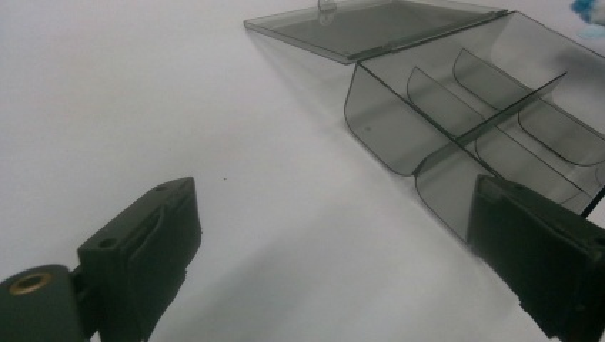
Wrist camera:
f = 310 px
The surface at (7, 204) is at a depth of 5.5in.
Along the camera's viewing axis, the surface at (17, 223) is 5.3in out.
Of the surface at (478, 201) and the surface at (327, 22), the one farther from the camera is the surface at (327, 22).
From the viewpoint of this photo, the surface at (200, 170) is 6.5in away.
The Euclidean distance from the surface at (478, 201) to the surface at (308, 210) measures 3.6in.
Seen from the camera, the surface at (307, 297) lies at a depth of 5.3in.
